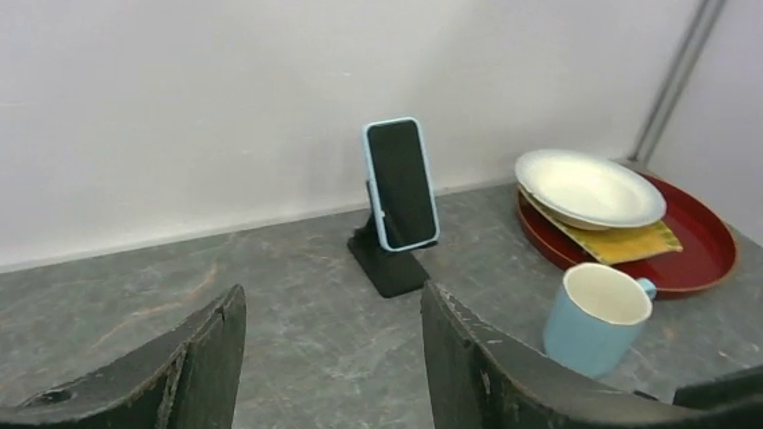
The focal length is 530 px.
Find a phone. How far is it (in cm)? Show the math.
Position in the image: (396, 159)
Endpoints: (389, 120), (410, 248)
Span in pixels = √((410 − 389)² + (248 − 120)²) = 130 px
Actual span ≈ 15.2 cm
Depth = focal length × actual span / span in pixels = 530 × 15.2 / 130 = 62.0 cm
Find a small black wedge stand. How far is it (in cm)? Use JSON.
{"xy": [396, 273], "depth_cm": 66.9}
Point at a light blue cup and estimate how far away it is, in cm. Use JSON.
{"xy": [603, 307], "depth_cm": 52.7}
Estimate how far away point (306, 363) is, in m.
0.57
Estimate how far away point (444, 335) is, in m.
0.12
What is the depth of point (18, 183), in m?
0.62
